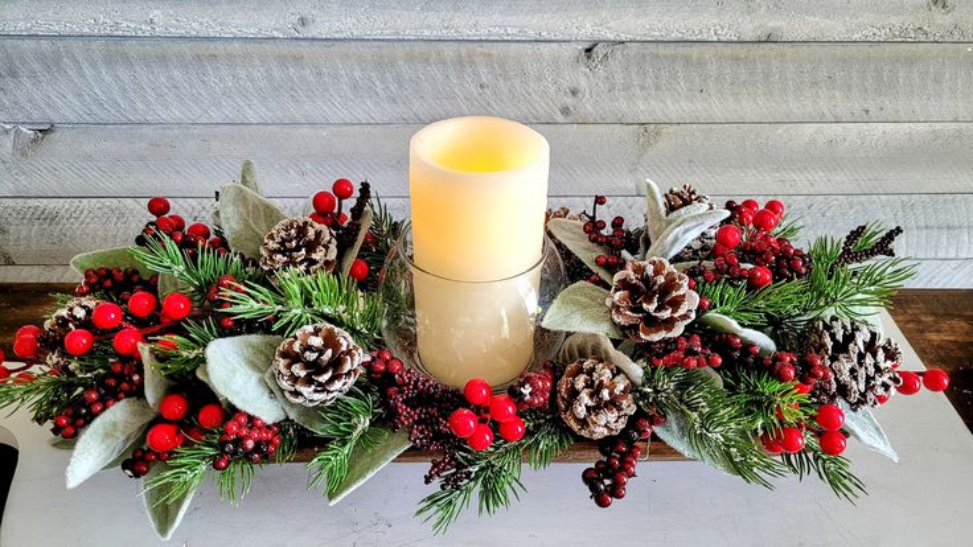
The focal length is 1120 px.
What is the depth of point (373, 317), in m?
0.637
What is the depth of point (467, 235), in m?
0.572
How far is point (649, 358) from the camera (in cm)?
60.2
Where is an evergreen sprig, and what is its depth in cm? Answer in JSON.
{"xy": [308, 304], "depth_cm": 62.3}
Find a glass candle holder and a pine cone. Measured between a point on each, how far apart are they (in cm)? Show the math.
Glass candle holder: pixel (469, 319), depth ≈ 61.0 cm
Pine cone: pixel (854, 362), depth ≈ 60.9 cm
Gap in the image plane ≈ 21.1 cm
Depth gap = 61.0 - 60.9 = 0.1 cm
Distance = √(gap in the image plane² + depth gap²) = √(21.1² + 0.1²) = 21.1 cm
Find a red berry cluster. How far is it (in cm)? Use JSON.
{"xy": [616, 463], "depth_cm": 59.8}
